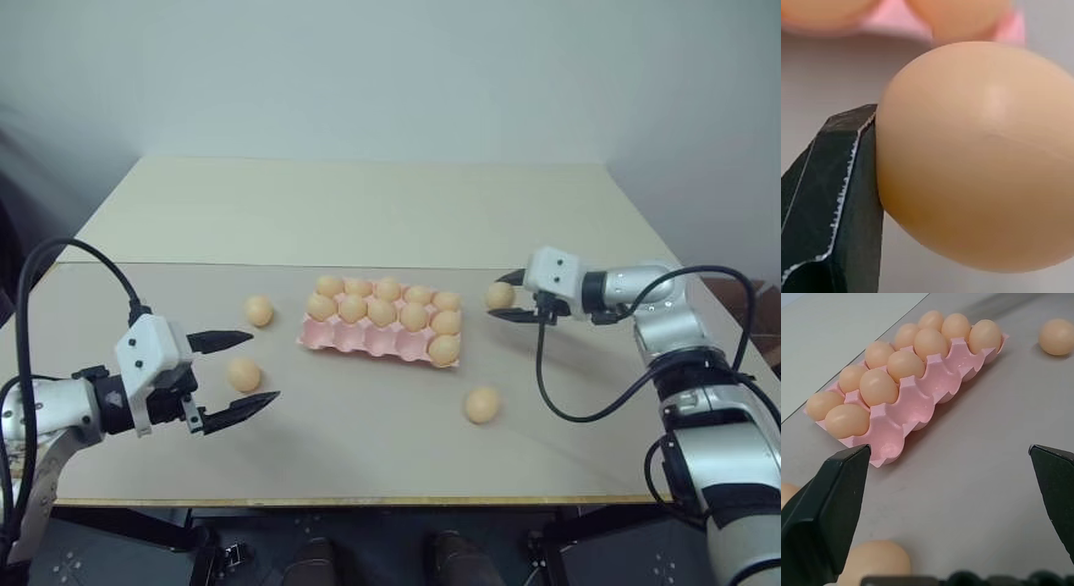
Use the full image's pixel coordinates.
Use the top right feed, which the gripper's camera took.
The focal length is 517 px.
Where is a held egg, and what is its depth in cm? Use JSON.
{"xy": [995, 155], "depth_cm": 8.0}
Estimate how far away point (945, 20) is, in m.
0.15
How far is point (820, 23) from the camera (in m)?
0.14
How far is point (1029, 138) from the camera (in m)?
0.08
